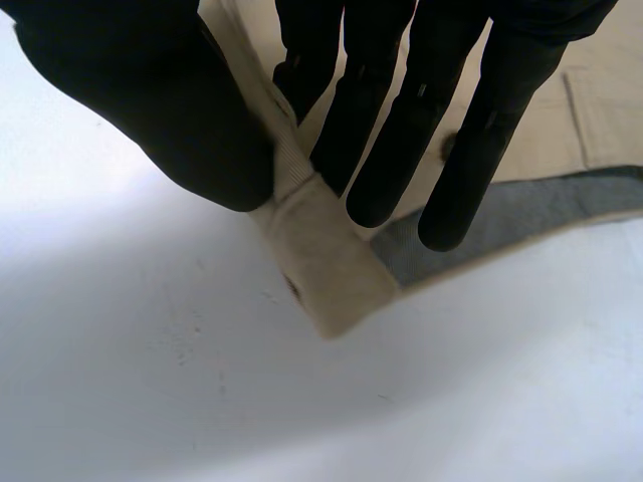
the depth at the surface at (270, 314)? Give it in centimetres.
16.7 cm

How far away does the surface at (399, 450) sit from the point where this was shot? Give it in centimetres.
16.3 cm

Please give distance of the surface at (495, 314) from the surface at (408, 206). Give it in centimetres.
6.5 cm

Checking: how far is the surface at (230, 239) from my camera right now? Give it in centimetres.
17.0 cm

What's the depth of the surface at (538, 380) in this frame? Give it in centimetres.
18.1 cm

